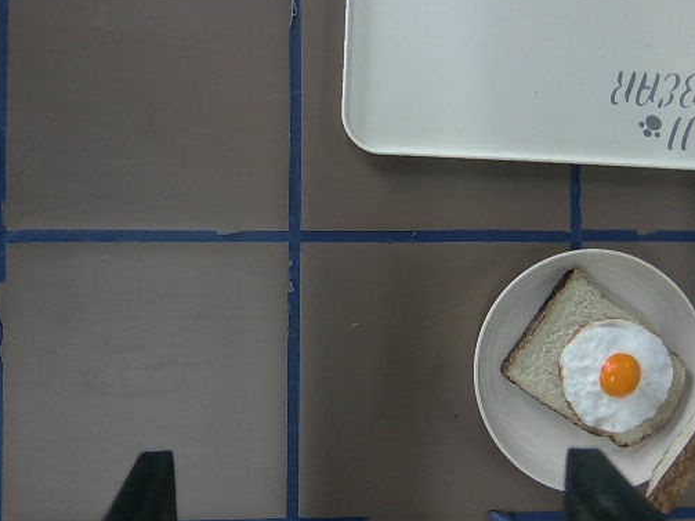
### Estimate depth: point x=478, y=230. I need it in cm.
It's roughly 54.8 cm from the lens.

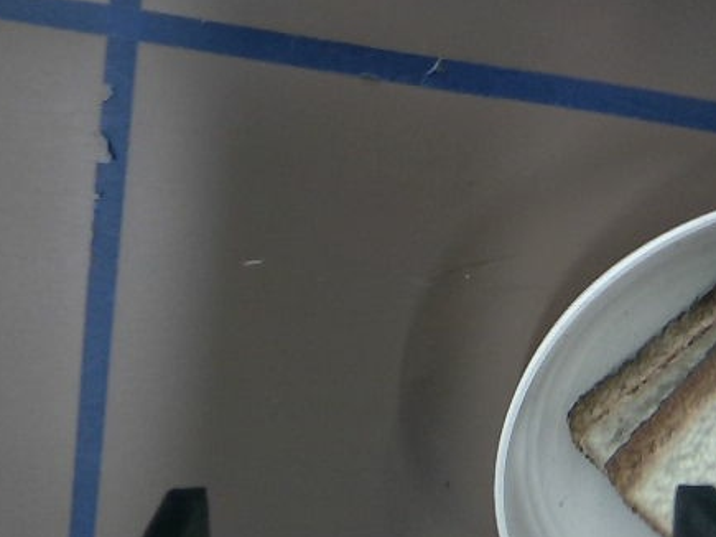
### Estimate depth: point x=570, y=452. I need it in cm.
It's roughly 28.5 cm from the lens.

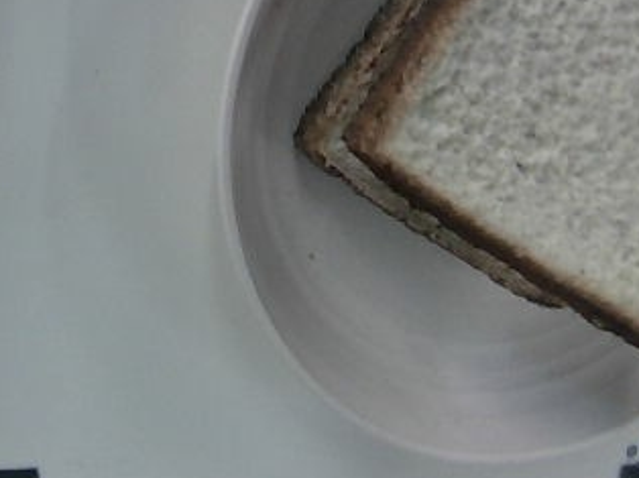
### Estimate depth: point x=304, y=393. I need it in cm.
It's roughly 28.0 cm from the lens.

